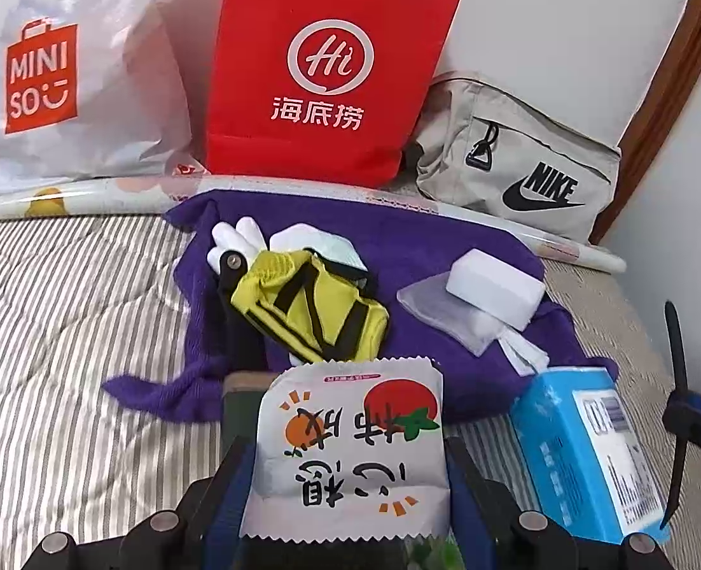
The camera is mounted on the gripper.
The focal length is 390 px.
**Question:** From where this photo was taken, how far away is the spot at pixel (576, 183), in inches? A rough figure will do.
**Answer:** 19 inches

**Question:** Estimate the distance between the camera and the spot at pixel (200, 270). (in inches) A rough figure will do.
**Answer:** 10 inches

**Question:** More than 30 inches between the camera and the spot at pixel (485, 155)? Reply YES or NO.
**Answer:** NO

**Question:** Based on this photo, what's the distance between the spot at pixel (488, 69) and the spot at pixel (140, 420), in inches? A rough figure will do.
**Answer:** 24 inches

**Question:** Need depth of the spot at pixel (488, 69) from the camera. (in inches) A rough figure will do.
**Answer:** 19 inches

